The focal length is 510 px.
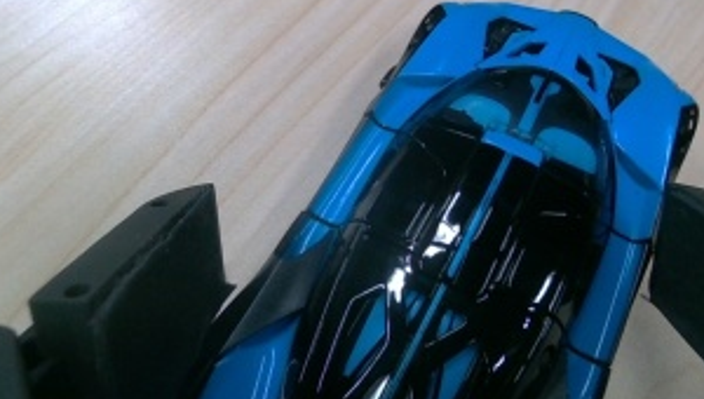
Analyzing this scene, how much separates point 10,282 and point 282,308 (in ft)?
0.249

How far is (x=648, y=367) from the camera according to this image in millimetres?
107

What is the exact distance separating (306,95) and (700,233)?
10.2 cm

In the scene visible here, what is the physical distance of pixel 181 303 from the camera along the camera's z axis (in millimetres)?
80

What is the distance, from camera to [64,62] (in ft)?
0.500

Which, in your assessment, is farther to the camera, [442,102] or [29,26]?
[29,26]

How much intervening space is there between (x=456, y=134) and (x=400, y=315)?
0.123 feet

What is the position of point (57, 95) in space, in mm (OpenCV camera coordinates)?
(-83, -30, 147)

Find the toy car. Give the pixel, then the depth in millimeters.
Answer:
(475, 257), 89 millimeters

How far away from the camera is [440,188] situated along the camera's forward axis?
3.74 inches

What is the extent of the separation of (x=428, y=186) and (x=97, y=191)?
8.7cm

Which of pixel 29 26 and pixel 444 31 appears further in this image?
pixel 29 26

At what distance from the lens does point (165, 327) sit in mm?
75

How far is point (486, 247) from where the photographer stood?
0.090 metres

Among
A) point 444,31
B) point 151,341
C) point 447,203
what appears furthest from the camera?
point 444,31

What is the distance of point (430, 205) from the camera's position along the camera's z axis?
0.307 feet

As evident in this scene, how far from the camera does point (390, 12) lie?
0.513 ft

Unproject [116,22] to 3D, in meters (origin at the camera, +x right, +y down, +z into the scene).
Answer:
(-0.072, -0.055, 0.159)
